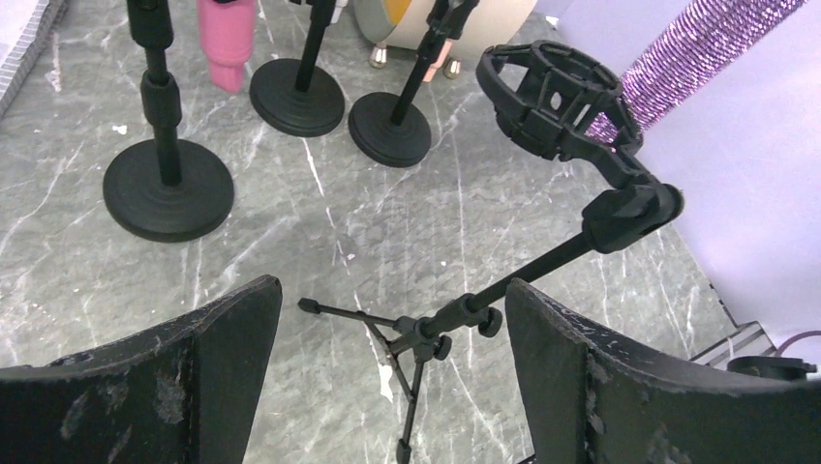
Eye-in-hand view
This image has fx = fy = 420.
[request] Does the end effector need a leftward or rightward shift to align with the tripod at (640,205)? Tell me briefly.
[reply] My answer: right.
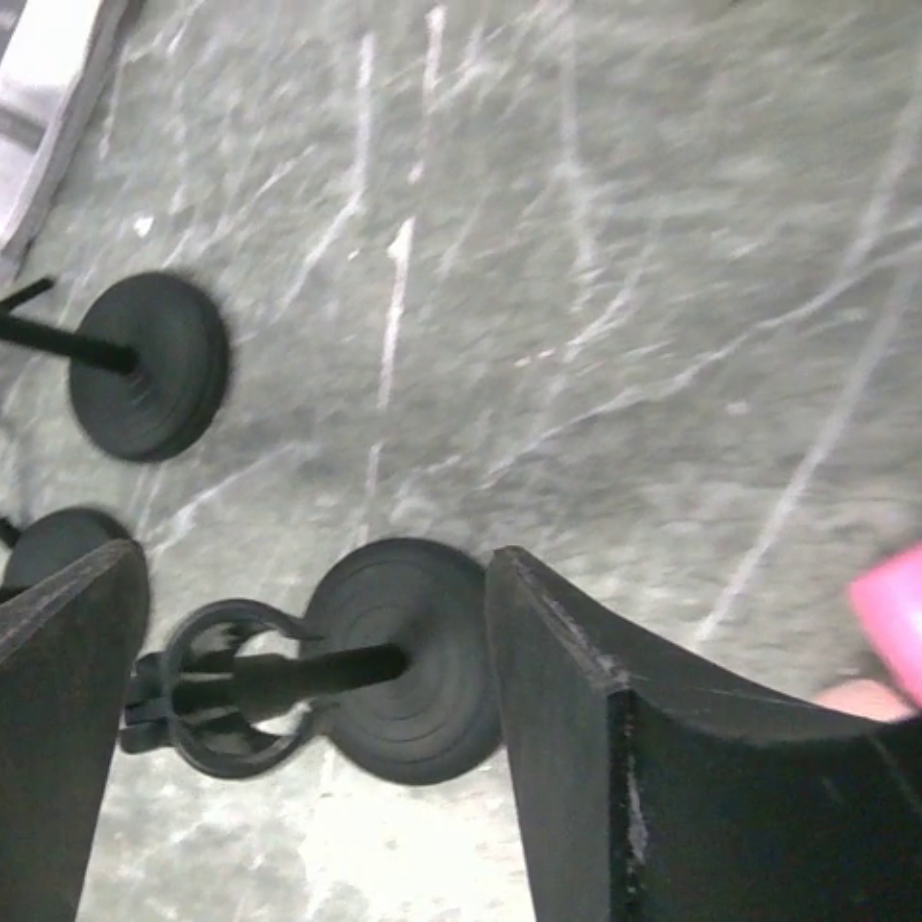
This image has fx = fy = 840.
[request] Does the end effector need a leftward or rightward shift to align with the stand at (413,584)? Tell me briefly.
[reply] My answer: right.
